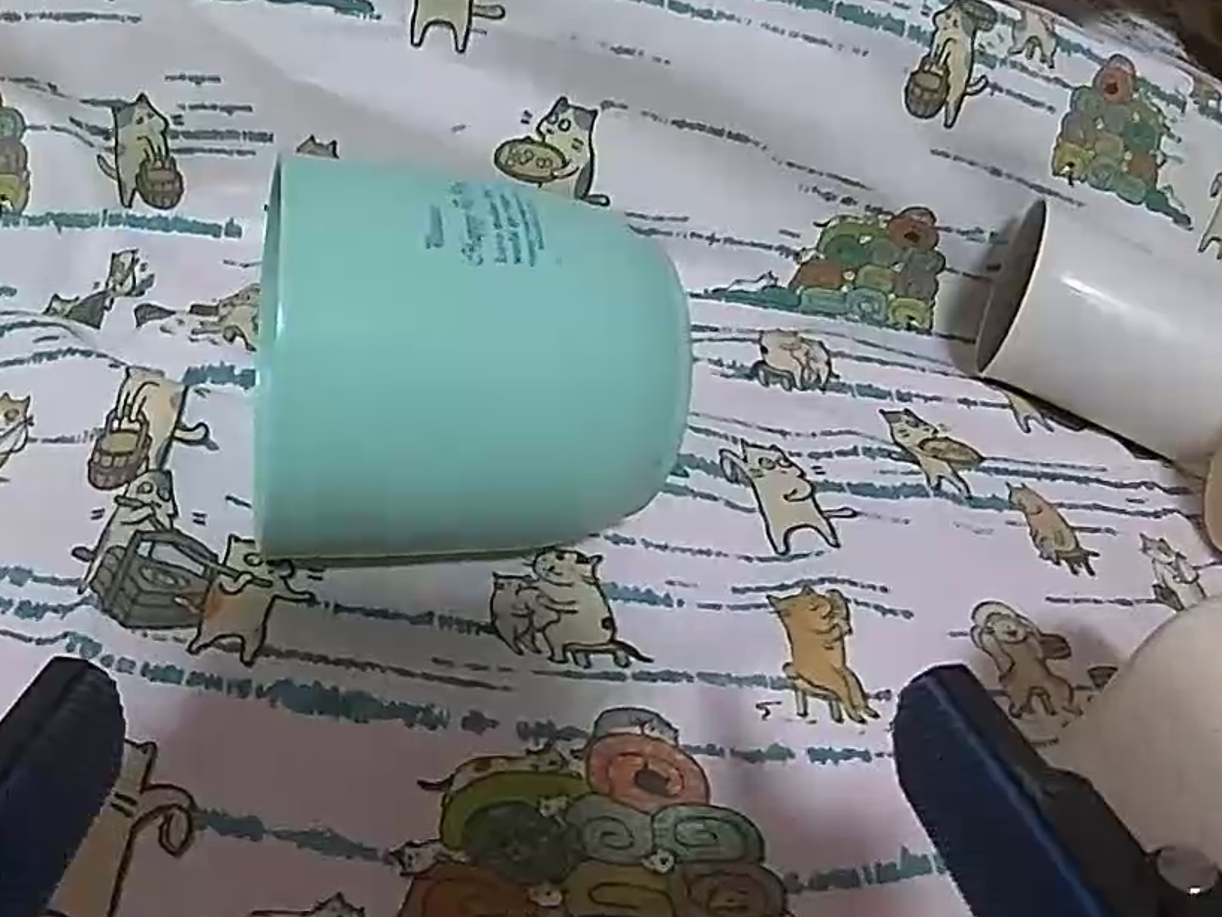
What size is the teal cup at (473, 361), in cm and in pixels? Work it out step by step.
Actual size: about 8.4 cm
Opposite edges: (463, 559), (484, 179)
Apparent size = sqrt((484 - 463)^2 + (559 - 179)^2) = 381 px
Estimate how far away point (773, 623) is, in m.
0.218
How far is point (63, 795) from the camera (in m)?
0.088
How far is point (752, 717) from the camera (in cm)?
19.3
